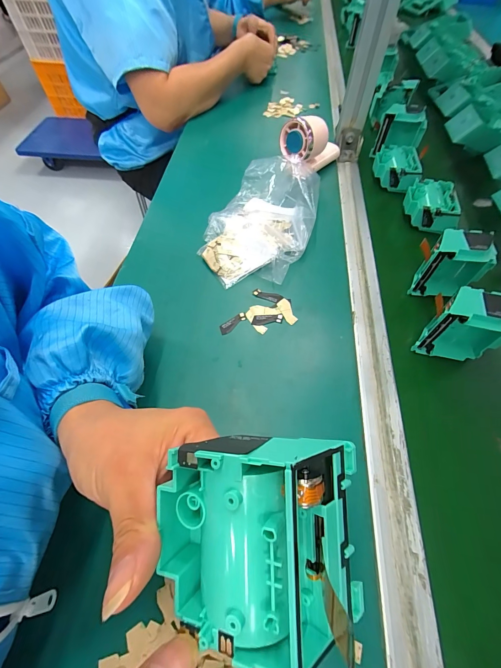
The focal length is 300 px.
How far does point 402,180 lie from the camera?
1.564ft

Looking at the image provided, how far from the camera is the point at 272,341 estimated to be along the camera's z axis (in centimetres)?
33.8

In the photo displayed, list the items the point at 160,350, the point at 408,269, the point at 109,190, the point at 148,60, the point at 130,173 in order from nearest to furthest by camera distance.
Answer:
the point at 160,350 → the point at 408,269 → the point at 148,60 → the point at 130,173 → the point at 109,190

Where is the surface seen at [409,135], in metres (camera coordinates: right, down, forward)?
(0.279, -0.349, 0.524)

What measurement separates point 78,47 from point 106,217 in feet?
4.405

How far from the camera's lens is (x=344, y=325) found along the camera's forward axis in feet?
1.155

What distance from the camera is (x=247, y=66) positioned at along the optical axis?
25.79 inches

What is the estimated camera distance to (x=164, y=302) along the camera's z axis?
14.56 inches

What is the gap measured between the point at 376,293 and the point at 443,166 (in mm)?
425

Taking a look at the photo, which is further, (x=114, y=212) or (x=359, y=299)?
(x=114, y=212)

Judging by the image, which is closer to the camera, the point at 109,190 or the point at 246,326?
the point at 246,326

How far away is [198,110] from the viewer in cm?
61.1

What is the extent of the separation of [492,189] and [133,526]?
66.2 centimetres

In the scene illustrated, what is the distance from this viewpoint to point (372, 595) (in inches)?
8.65

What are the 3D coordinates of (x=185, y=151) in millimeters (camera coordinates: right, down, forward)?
(-130, -366, 601)

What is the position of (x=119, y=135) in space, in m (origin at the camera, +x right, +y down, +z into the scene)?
(-0.336, -0.511, 0.768)

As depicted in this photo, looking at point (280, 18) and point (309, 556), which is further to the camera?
point (280, 18)

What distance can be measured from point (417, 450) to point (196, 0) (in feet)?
3.199

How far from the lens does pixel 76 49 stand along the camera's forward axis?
634 millimetres

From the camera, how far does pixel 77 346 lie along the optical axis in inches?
8.12

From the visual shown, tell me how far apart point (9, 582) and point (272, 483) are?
153 mm

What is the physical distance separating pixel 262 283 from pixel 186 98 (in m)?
0.480

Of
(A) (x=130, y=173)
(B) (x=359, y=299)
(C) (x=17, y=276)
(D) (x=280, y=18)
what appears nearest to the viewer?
(C) (x=17, y=276)
